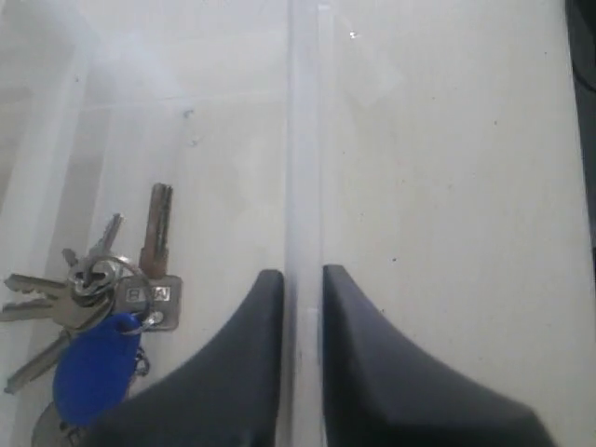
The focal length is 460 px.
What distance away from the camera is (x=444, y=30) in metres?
0.285

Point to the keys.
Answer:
(93, 298)

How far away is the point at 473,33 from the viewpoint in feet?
0.915

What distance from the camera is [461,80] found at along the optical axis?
0.880 ft

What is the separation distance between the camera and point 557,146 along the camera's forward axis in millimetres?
239

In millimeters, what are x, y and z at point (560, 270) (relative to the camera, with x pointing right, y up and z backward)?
(123, -32, -217)

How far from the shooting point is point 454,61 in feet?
0.901

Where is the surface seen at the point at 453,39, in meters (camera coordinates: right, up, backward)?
(0.096, 0.099, -0.281)

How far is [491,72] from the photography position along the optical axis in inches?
10.46

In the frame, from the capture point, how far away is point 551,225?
0.738 feet

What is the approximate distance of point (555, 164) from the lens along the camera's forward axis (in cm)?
23.6

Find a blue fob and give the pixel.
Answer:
(91,371)
